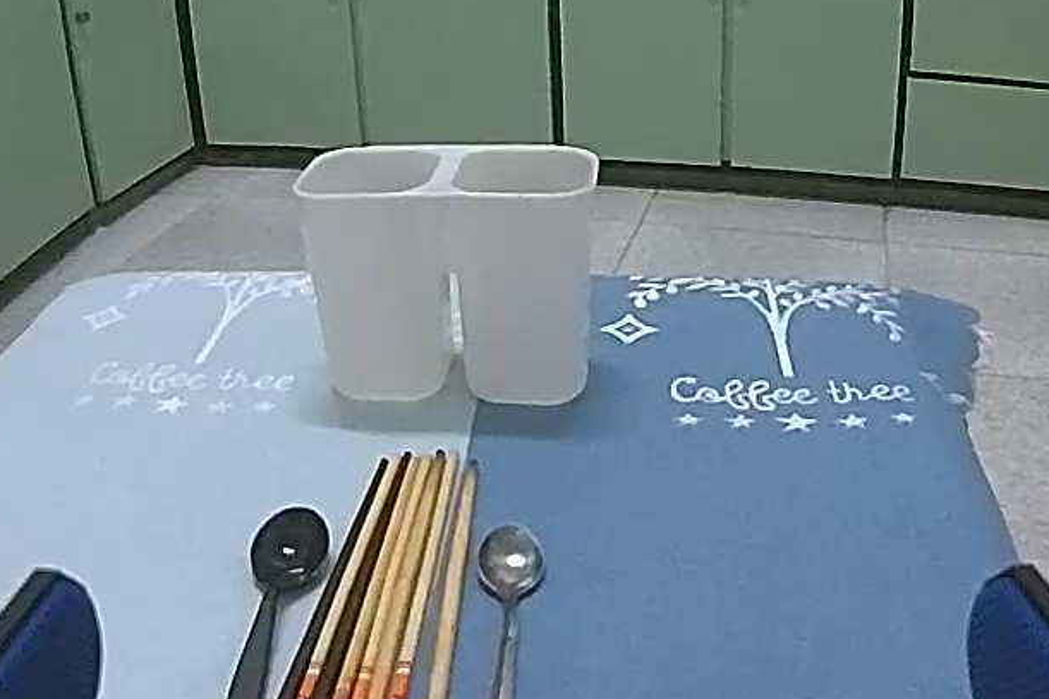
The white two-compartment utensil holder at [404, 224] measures 0.142 meters across.
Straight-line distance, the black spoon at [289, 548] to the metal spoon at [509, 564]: 0.096 meters.
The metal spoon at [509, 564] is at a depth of 0.437 meters.
